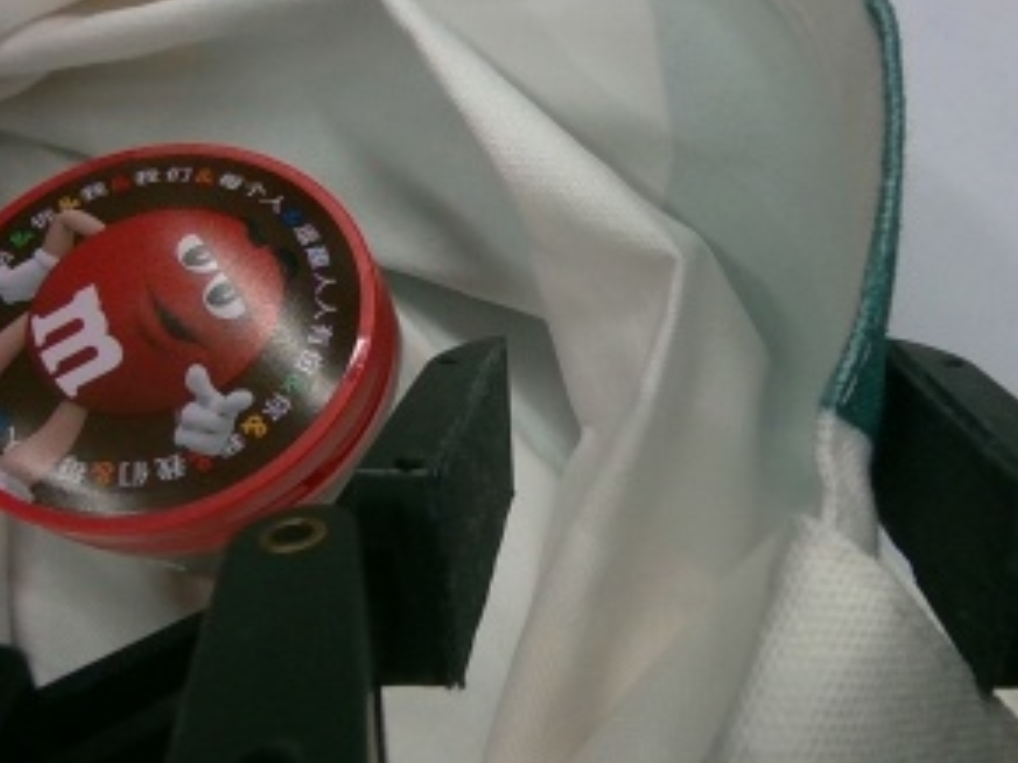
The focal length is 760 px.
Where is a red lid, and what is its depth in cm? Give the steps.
Pixel: (159, 334)
Edge pixels: (100, 544), (218, 149)
Size in pixels = √((218 - 100)² + (544 - 149)²) = 412 px
Real size ≈ 6.3 cm
Distance = focal length × real size / size in pixels = 760 × 6.3 / 412 = 11.6 cm
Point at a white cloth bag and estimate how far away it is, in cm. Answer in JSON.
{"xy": [582, 218], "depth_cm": 12.6}
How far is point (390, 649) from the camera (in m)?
0.072
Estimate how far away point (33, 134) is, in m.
0.187
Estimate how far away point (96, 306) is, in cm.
10.9
